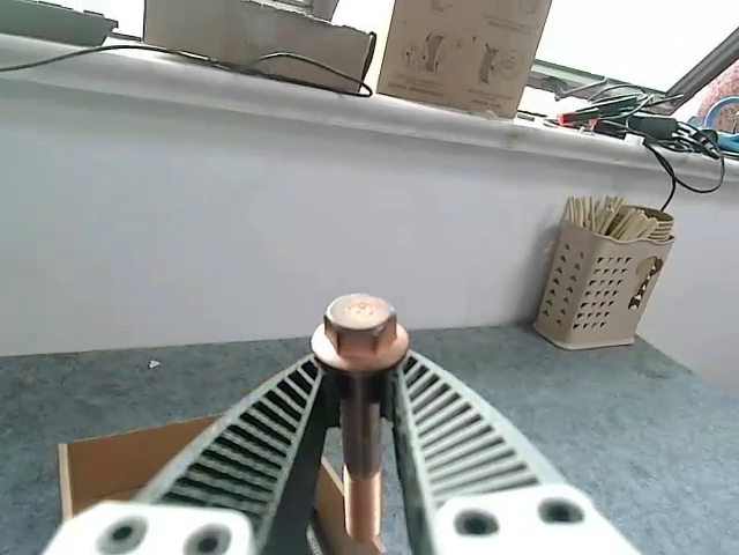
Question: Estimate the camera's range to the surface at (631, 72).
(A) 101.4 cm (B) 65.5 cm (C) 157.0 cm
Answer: A

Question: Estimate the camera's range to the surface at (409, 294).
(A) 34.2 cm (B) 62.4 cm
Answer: B

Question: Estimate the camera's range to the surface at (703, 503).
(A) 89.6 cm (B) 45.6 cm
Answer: B

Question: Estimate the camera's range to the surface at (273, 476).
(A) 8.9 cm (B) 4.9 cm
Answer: A

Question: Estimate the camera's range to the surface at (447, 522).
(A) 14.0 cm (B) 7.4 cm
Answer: B

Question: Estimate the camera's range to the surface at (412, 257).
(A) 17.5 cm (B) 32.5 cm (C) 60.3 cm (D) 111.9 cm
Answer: C

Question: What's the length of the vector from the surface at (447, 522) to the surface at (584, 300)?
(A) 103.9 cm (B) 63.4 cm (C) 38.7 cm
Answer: B

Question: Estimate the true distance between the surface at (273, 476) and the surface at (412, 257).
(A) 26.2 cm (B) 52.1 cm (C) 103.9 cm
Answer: B

